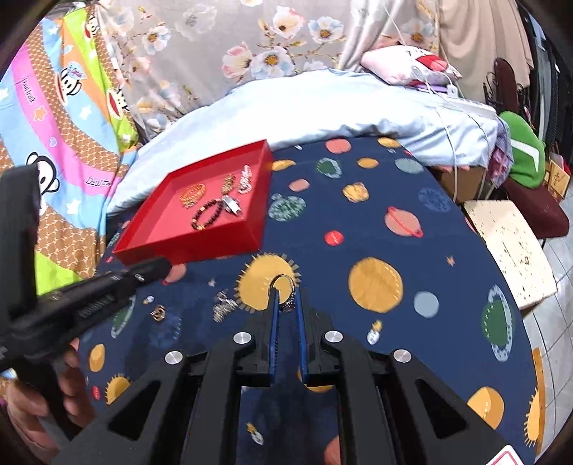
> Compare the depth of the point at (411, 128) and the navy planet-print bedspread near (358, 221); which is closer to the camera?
The navy planet-print bedspread near (358, 221)
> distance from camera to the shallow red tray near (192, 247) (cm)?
25.4 cm
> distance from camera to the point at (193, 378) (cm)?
6.2 cm
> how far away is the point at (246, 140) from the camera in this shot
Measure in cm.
46.1 cm
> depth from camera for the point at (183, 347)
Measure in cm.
19.5 cm
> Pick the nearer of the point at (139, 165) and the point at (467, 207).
The point at (467, 207)
